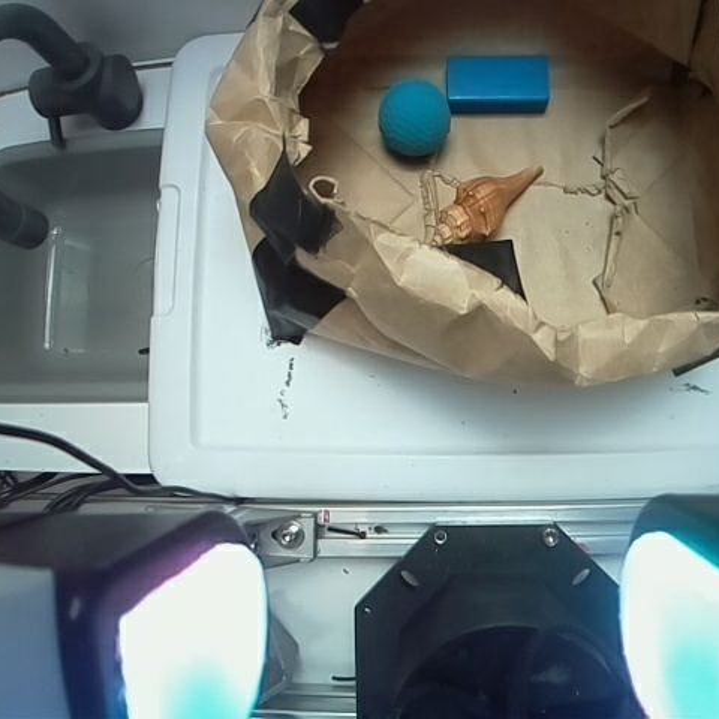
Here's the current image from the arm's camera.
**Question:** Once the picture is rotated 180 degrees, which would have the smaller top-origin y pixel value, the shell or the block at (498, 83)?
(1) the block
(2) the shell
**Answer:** 2

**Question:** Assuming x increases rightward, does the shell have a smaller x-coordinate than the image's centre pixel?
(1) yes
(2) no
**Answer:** 2

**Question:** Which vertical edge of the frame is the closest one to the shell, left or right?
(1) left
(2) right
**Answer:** 2

